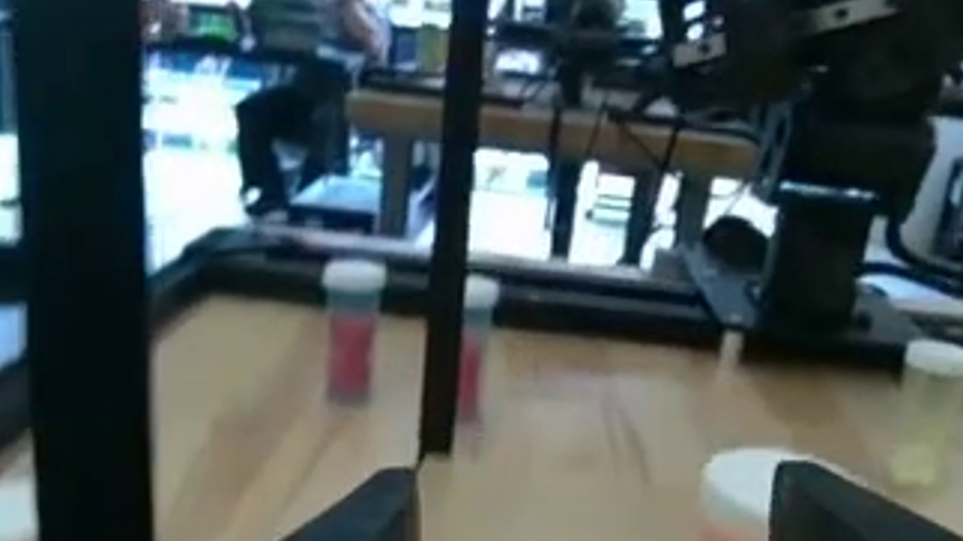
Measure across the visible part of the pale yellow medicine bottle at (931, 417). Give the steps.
Physical size: about 6.4 cm
Edges: (921, 486), (943, 341)
Size in pixels = sqrt((943 - 921)^2 + (486 - 341)^2) = 147 px
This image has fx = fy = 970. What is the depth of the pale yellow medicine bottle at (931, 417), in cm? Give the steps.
Depth = focal length * physical size / size in pixels = 970 * 6.4 / 147 = 42.2 cm
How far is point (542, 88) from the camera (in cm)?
199.0
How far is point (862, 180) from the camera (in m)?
0.53
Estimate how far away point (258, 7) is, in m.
3.33
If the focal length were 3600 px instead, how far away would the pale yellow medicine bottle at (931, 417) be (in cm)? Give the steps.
Depth = focal length * physical size / size in pixels = 3600 * 6.4 / 147 = 156.7 cm
